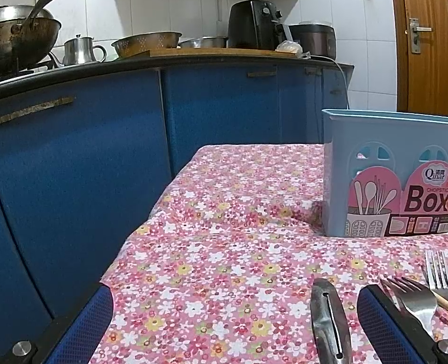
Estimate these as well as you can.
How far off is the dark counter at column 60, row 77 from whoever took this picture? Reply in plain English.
In this image, the depth of the dark counter at column 60, row 77 is roughly 42.0 centimeters.

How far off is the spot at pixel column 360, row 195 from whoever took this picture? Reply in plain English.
In this image, the depth of the spot at pixel column 360, row 195 is roughly 23.8 centimeters.

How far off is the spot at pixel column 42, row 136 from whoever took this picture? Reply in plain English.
In this image, the depth of the spot at pixel column 42, row 136 is roughly 42.7 centimeters.

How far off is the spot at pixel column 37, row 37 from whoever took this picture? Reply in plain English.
In this image, the depth of the spot at pixel column 37, row 37 is roughly 49.4 centimeters.

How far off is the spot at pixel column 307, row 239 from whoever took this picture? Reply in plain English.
In this image, the depth of the spot at pixel column 307, row 239 is roughly 24.9 centimeters.

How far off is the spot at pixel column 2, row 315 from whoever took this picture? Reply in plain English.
In this image, the depth of the spot at pixel column 2, row 315 is roughly 38.4 centimeters.

